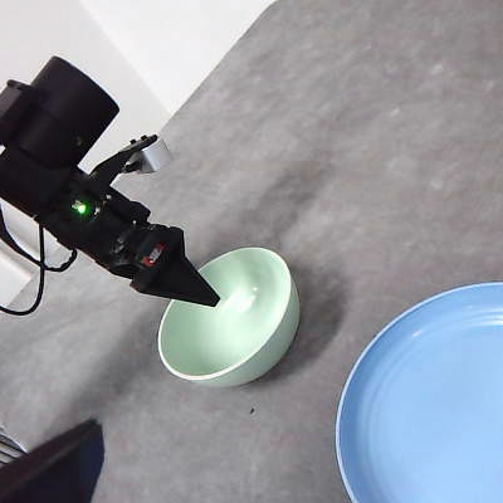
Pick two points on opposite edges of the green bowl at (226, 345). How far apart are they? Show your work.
True span: about 13.2 cm
Edge pixels: (183, 378), (284, 264)
Span in the image = sqrt((284 - 183)^2 + (378 - 264)^2) = 152 px
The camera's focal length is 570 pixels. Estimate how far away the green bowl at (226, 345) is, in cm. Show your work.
Depth = focal length * true span / span in the image = 570 * 13.2 / 152 = 49.5 cm
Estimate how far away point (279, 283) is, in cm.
51.4
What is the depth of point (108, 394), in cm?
57.5
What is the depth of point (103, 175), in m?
0.448
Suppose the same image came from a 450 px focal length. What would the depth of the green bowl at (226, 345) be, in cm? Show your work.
Depth = focal length * true span / span in the image = 450 * 13.2 / 152 = 39.1 cm
